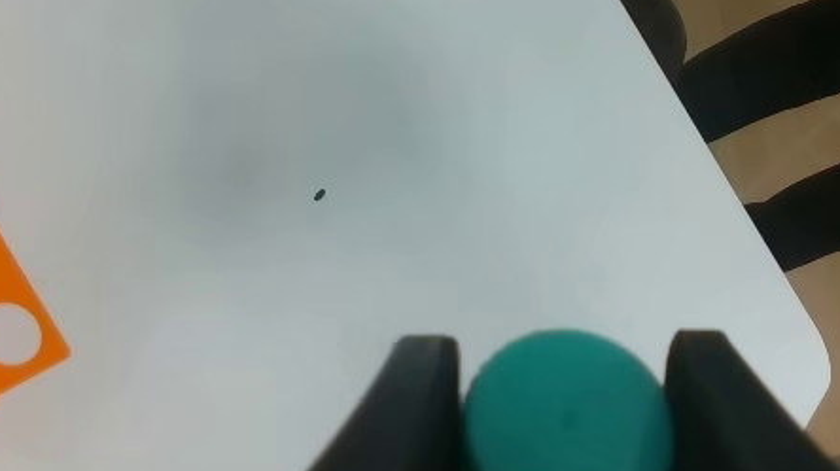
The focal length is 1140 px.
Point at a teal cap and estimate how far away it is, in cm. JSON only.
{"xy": [566, 415], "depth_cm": 10.7}
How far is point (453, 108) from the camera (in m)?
0.544
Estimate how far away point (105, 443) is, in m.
0.352
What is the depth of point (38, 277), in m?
0.360
